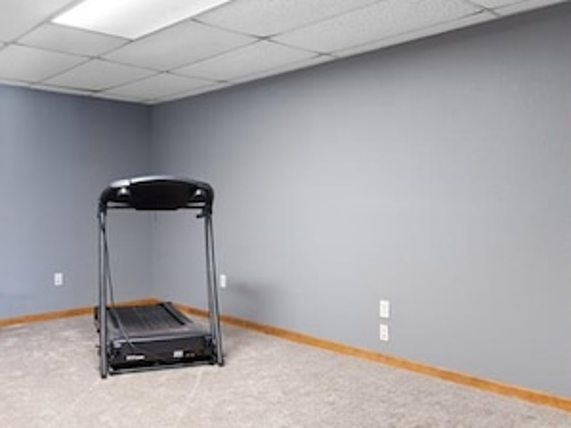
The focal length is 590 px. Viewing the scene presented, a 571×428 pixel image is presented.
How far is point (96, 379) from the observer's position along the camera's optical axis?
12.2ft

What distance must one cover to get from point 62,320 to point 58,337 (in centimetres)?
72

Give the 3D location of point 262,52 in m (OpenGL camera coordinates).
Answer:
(-0.17, 1.15, -4.16)

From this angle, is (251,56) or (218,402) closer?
(218,402)

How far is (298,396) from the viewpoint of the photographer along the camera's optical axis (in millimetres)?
3458

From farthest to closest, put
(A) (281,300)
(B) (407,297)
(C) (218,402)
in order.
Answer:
(A) (281,300) > (B) (407,297) > (C) (218,402)

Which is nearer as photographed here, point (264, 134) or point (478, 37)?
point (478, 37)

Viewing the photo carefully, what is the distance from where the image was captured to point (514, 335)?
11.6 feet

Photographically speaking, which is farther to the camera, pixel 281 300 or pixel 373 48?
pixel 281 300

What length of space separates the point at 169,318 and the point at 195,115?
2.16 meters

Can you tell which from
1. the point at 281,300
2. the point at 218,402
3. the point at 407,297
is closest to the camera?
the point at 218,402

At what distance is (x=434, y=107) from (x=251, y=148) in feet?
6.08

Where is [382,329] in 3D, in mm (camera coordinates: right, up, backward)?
(673, -812, -4194)

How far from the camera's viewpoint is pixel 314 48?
408 centimetres

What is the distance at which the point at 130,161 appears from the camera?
6.14 meters

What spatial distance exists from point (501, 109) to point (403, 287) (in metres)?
1.31

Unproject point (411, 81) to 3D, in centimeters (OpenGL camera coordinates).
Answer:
(84, 90, -402)

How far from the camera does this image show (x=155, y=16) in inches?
131

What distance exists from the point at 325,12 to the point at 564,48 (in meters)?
1.32

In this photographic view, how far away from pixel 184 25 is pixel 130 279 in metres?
3.40

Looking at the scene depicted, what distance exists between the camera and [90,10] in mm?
3194

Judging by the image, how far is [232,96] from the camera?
17.7 feet

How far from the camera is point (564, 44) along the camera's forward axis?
333 centimetres
